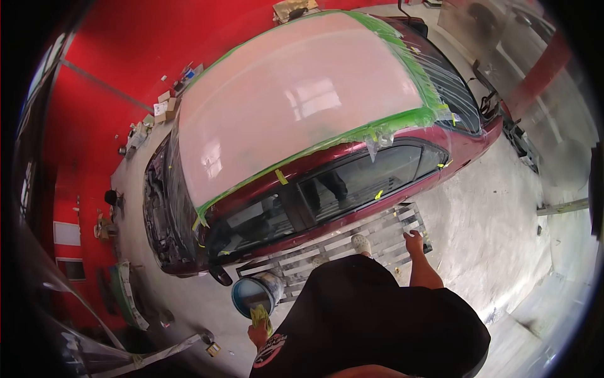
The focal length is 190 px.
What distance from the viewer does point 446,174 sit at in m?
1.086

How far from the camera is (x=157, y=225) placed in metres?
1.915

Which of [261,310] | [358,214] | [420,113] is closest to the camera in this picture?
[261,310]

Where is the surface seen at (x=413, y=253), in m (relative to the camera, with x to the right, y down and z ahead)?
(0.338, 0.193, 0.533)

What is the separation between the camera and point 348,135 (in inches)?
29.96

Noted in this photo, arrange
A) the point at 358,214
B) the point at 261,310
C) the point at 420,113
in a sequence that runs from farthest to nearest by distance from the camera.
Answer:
the point at 358,214 > the point at 420,113 > the point at 261,310

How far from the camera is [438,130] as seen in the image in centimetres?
76.5

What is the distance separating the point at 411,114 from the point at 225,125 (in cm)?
98.5

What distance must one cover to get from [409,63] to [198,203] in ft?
5.152

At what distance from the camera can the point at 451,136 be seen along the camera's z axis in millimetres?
823

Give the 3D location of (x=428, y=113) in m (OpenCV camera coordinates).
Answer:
(0.568, -0.371, 0.725)

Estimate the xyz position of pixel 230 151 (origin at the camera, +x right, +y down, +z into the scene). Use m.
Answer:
(-0.443, -0.237, 1.048)

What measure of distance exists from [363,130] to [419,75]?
507 millimetres

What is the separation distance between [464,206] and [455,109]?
1695 millimetres

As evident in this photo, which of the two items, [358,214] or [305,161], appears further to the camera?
[358,214]

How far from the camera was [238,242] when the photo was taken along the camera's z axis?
1.618 m

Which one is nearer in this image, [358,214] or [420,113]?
[420,113]

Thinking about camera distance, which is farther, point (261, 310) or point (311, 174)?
point (311, 174)

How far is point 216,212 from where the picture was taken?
3.068 ft

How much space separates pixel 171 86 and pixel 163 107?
1.767 feet

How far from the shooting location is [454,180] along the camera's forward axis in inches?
76.03

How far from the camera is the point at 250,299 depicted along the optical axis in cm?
122.3

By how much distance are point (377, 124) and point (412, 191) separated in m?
0.680
